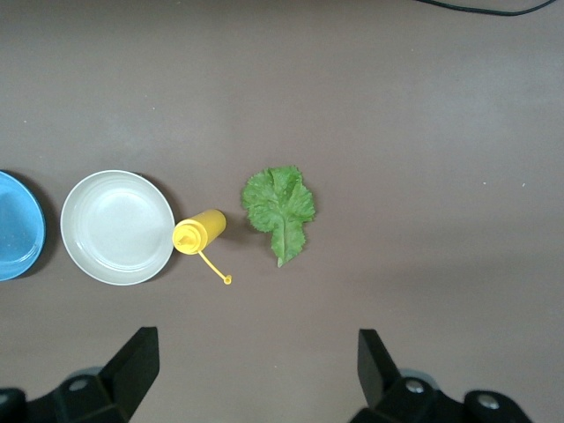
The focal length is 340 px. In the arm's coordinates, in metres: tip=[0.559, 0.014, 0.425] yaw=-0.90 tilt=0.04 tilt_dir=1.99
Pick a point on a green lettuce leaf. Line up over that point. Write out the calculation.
Green lettuce leaf: pixel (277, 200)
Going straight down, the gripper lands at: (285, 223)
Offset right in the image ≈ -0.014 m
Offset up in the image ≈ 0.038 m
Image right, in the arm's axes = (cos(yaw), sin(yaw)) = (cos(-0.90), sin(-0.90)) = (0.622, -0.783)
Image up, in the arm's axes = (-sin(yaw), cos(yaw)) = (0.783, 0.622)
Move = offset right × image right + offset up × image up = -0.014 × (0.622, -0.783) + 0.038 × (0.783, 0.622) = (0.021, 0.035) m
Target = tip + move = (0.559, 0.014) + (0.021, 0.035) = (0.580, 0.049) m
Length of the move = √(0.021² + 0.035²) = 0.041 m
Already lined up (within 0.02 m)? 0.041 ≥ 0.02, so no
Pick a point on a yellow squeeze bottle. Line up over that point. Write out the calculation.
Yellow squeeze bottle: pixel (195, 233)
Going straight down, the gripper lands at: (285, 223)
Offset right in the image ≈ -0.114 m
Offset up in the image ≈ 0.005 m (as if seen from straight overhead; perspective puts the point's pixel below the landing spot)
Image right, in the arm's axes = (cos(yaw), sin(yaw)) = (cos(-0.90), sin(-0.90)) = (0.622, -0.783)
Image up, in the arm's axes = (-sin(yaw), cos(yaw)) = (0.783, 0.622)
Move = offset right × image right + offset up × image up = -0.114 × (0.622, -0.783) + 0.005 × (0.783, 0.622) = (-0.067, 0.092) m
Target = tip + move = (0.559, 0.014) + (-0.067, 0.092) = (0.492, 0.106) m
Length of the move = √((-0.067)² + 0.092²) = 0.114 m
Already lined up (within 0.02 m)? 0.114 ≥ 0.02, so no
